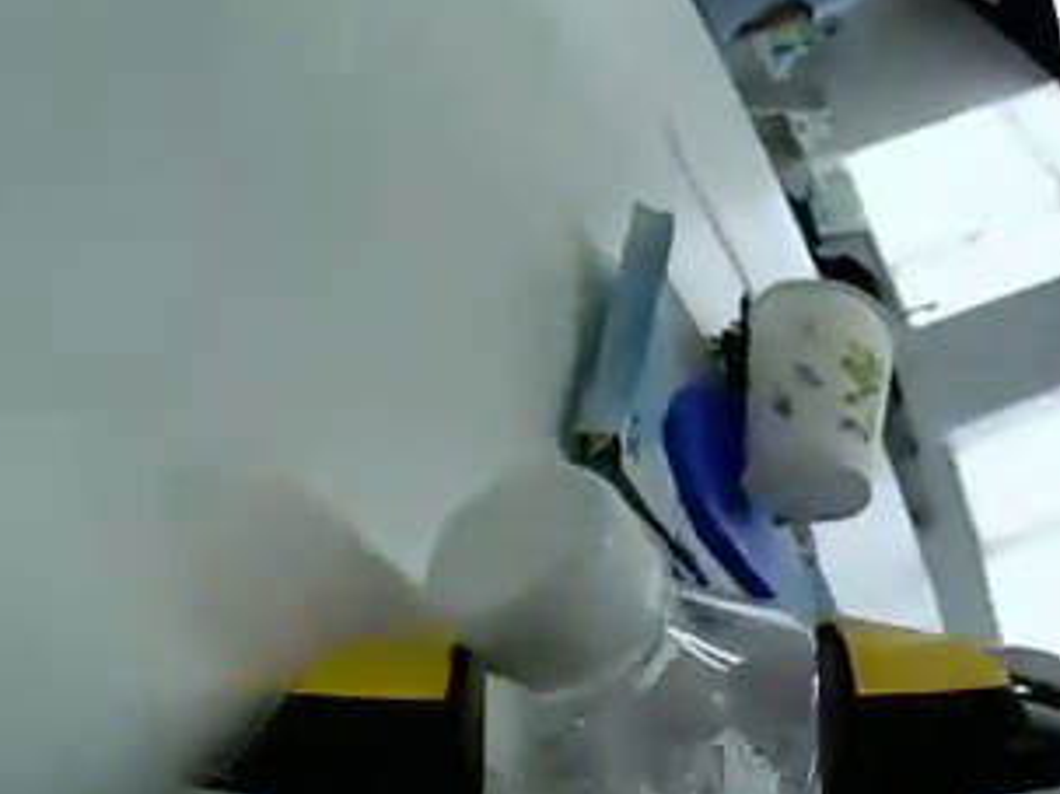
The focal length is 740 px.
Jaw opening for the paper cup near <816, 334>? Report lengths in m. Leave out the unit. 0.053
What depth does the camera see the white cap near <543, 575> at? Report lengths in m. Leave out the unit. 0.098
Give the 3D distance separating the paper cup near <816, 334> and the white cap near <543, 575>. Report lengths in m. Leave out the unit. 0.213
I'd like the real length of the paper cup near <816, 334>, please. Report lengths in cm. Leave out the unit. 9.7
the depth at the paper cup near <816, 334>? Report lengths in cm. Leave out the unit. 28.9
